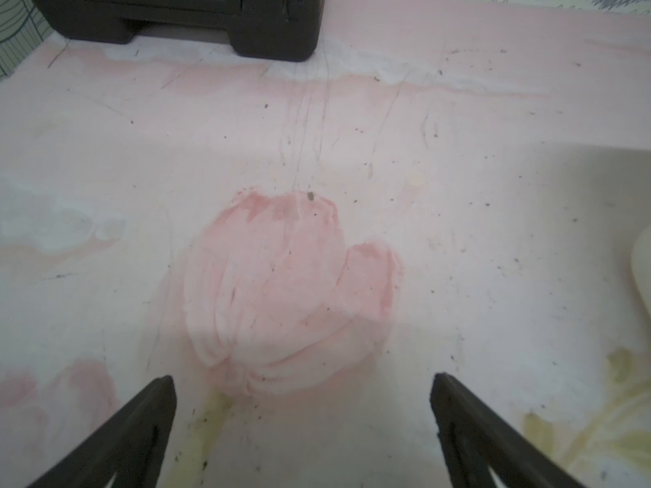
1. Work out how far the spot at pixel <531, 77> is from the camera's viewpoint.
The spot at pixel <531, 77> sits about 24.5 cm away.
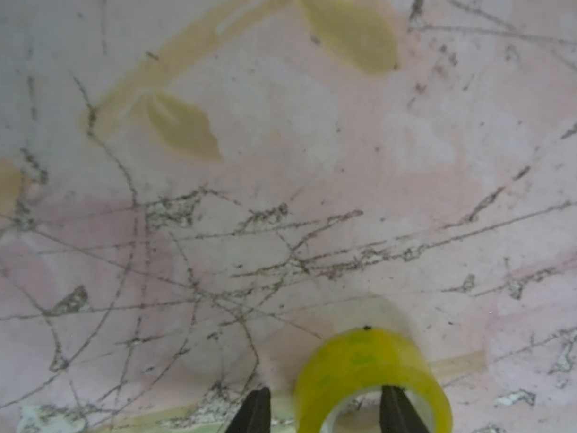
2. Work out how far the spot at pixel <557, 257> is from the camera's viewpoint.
The spot at pixel <557, 257> sits about 9.7 cm away.
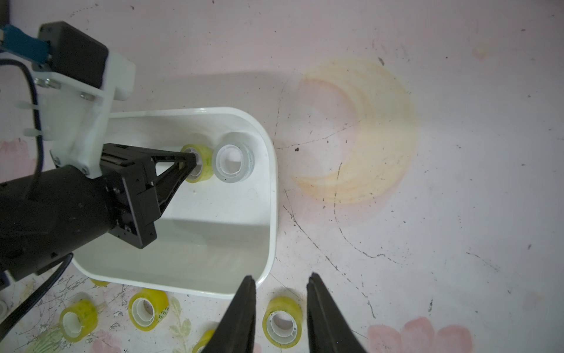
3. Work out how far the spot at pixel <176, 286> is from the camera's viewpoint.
The spot at pixel <176, 286> sits about 19.2 cm away.
